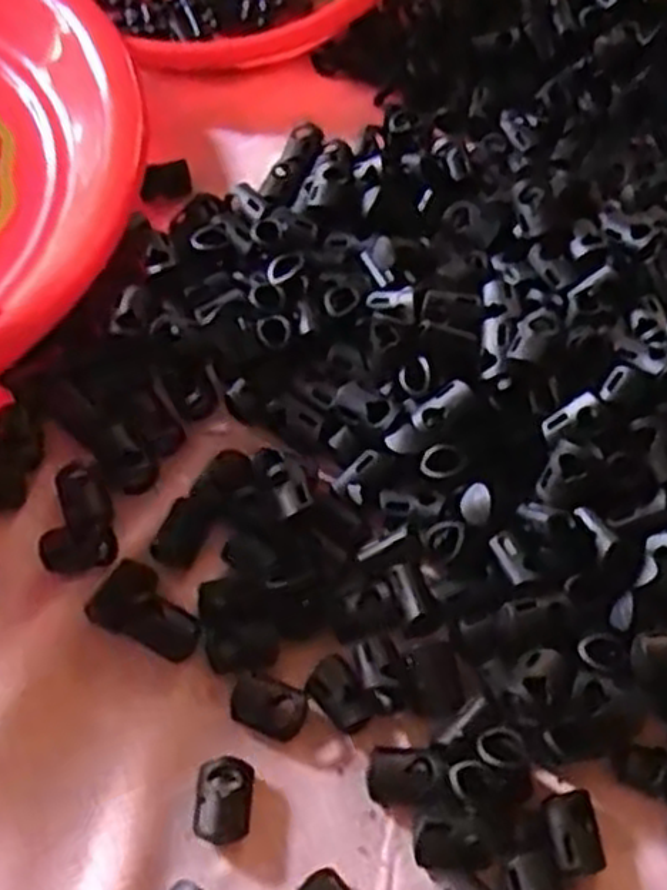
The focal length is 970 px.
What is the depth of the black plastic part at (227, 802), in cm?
25.1
